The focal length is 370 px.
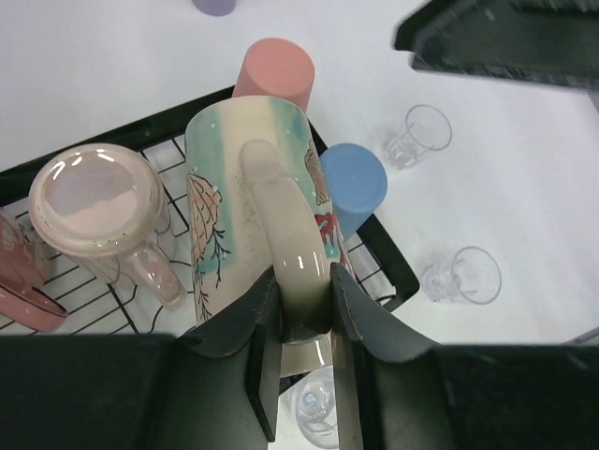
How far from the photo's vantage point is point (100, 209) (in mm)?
245

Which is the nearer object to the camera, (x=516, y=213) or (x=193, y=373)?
(x=193, y=373)

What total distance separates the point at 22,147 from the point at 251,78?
0.872 ft

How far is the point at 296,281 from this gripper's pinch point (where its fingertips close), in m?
0.022

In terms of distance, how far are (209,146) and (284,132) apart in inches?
1.50

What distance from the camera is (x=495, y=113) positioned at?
0.579 metres

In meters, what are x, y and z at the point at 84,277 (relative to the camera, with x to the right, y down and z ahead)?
(-0.204, 0.049, 0.336)

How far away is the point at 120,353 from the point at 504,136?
2.121 feet

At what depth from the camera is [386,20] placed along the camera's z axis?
22.89 inches

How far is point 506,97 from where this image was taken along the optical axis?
1.967 feet

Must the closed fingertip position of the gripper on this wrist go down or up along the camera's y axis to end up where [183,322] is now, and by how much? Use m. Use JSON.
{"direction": "down", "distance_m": 0.073}

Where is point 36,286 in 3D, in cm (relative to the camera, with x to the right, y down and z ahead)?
(-22.8, 5.2, 30.9)

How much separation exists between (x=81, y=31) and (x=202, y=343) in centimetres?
51.0

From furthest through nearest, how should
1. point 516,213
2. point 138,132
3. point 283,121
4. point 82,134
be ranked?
point 516,213
point 82,134
point 138,132
point 283,121

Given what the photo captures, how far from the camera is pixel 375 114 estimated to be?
51.3 centimetres

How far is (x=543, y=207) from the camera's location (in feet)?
1.783

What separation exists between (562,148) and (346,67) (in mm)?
386

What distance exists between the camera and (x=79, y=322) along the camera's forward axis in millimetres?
324

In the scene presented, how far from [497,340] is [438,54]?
427 millimetres

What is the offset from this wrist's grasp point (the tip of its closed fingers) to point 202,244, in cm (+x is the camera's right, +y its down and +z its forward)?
(-4.8, -1.0, 2.1)

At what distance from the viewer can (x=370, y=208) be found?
0.284 metres

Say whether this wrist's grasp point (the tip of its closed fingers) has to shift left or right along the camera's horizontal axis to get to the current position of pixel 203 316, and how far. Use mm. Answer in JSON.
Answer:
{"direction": "left", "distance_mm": 45}

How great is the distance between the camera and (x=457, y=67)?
13.1cm

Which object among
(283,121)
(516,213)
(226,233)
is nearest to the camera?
(226,233)

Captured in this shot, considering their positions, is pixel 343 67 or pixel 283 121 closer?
pixel 283 121

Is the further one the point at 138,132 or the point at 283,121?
the point at 138,132

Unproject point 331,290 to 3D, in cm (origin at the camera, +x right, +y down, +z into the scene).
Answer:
(1.0, 2.3, 13.1)
